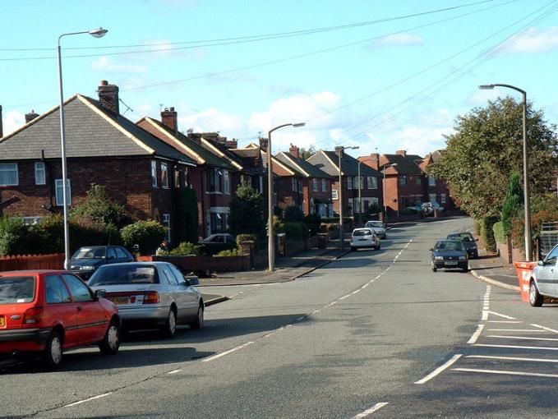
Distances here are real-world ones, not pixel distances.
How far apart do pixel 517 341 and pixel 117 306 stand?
7.13 meters

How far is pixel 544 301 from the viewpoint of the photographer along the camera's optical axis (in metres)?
24.7

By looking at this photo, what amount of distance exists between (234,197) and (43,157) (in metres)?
14.8

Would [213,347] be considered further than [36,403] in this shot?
Yes

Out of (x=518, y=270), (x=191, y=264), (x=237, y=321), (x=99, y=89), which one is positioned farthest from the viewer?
(x=99, y=89)

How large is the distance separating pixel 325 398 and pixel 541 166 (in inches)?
2022

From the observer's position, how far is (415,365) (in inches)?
492

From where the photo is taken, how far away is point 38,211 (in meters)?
50.5

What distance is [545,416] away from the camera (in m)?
8.59

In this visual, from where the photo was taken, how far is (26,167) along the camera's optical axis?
50375 mm

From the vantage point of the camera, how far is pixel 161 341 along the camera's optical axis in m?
17.5

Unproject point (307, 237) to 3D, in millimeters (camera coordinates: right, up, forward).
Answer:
(2232, -2136, 71000)

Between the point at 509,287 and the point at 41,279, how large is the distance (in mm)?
21758

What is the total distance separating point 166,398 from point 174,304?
794cm

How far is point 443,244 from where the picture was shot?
45469mm

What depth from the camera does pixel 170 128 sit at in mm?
66562

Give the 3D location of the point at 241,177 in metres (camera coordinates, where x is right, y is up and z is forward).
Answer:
(-3.04, 2.61, 73.56)

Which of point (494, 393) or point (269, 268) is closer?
point (494, 393)

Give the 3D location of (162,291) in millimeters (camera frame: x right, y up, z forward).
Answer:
(-2256, -1581, 17688)

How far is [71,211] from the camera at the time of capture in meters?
48.4

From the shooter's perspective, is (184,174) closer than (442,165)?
Yes

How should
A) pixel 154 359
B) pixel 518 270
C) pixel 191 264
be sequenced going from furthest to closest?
pixel 191 264, pixel 518 270, pixel 154 359

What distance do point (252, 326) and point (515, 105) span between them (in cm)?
4471
